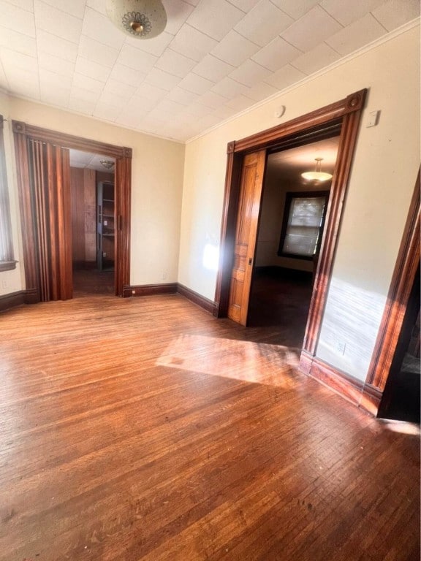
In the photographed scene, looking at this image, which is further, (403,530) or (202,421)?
(202,421)

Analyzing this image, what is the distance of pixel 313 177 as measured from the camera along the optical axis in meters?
4.62

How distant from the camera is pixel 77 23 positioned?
186 cm

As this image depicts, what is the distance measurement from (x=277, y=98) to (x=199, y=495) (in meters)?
3.56

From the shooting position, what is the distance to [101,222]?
6367 mm

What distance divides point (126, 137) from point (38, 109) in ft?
3.86

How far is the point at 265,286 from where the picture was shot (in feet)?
20.2

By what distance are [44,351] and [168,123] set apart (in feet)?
11.5

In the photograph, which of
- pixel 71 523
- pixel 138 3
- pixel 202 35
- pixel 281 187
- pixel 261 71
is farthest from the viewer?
pixel 281 187

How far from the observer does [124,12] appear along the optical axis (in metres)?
1.55

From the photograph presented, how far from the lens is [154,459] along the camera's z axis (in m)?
1.47

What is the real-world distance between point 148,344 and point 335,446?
79.5 inches

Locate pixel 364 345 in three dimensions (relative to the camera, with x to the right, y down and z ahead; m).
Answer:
(1.29, 0.55, 2.03)

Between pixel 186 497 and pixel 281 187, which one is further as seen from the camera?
pixel 281 187

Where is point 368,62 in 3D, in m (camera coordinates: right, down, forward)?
(1.25, -1.73, 1.92)

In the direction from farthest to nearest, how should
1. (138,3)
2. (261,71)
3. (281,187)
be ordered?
(281,187)
(261,71)
(138,3)

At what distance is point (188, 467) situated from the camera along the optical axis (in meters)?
1.43

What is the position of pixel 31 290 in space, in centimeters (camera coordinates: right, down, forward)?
(-275, 15, 373)

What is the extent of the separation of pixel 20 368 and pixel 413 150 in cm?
363

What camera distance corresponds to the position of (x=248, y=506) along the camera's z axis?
49.2 inches

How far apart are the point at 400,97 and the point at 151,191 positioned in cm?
356

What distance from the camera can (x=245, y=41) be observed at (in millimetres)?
1925

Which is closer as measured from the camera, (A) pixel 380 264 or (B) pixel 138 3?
(B) pixel 138 3
